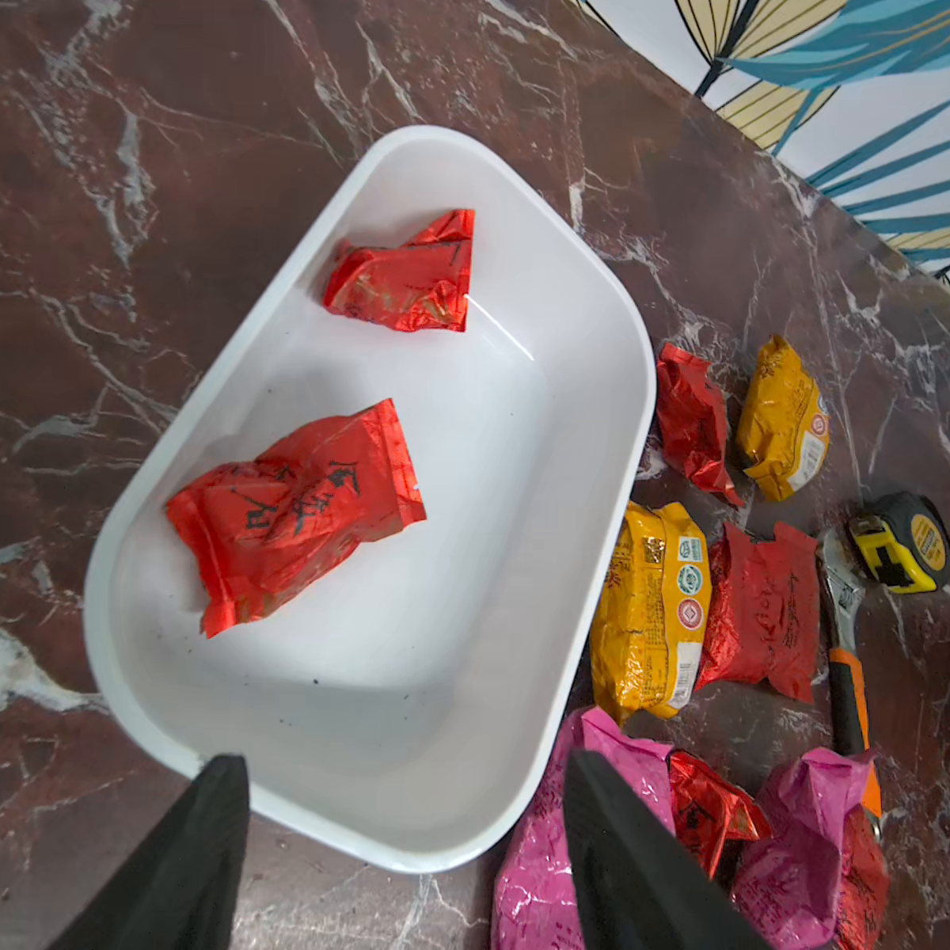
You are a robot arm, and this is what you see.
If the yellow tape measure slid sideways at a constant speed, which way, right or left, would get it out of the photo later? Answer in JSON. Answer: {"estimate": "left"}
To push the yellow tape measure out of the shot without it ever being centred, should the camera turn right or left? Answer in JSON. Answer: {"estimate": "left"}
